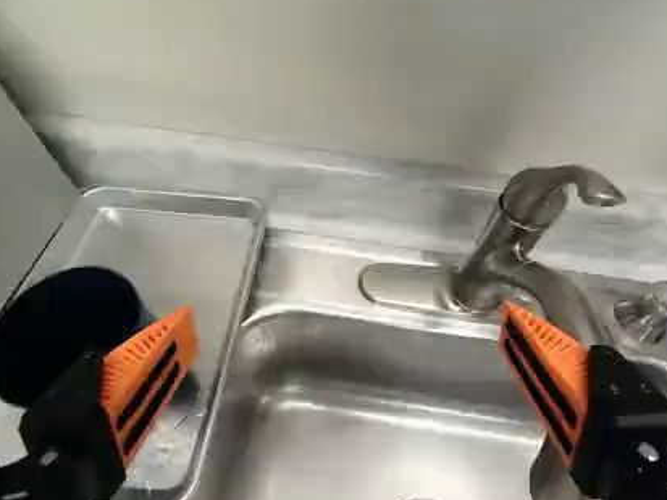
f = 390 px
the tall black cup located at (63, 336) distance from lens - 28.3cm
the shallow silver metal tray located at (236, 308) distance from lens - 41.2cm
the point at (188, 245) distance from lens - 47.6cm
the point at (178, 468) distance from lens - 34.1cm
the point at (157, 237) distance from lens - 48.4cm
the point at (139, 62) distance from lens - 38.3cm
